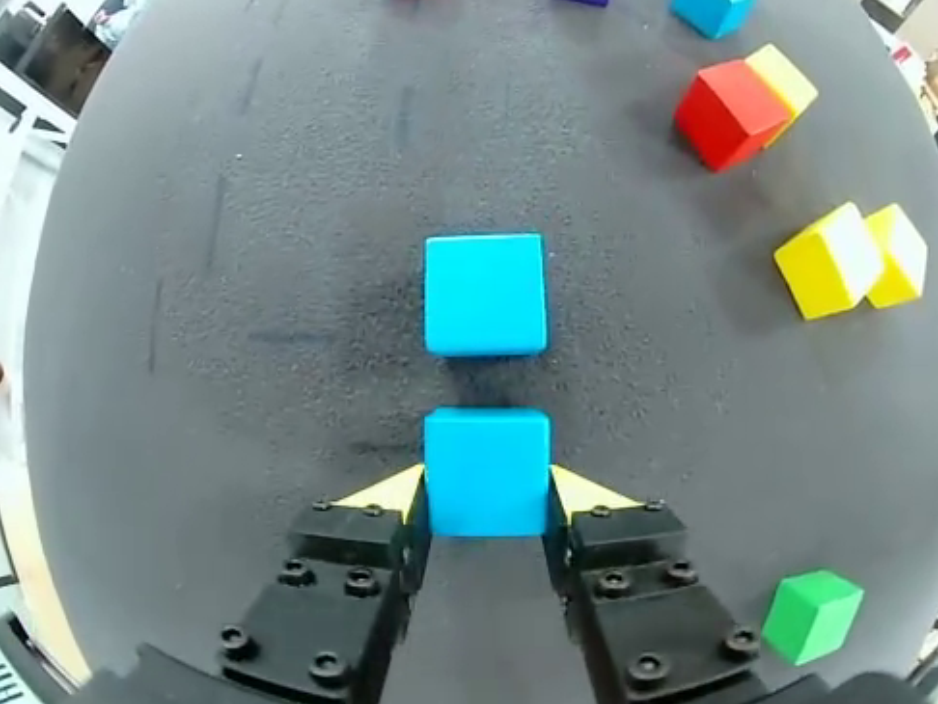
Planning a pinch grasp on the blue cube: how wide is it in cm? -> 3.3 centimetres
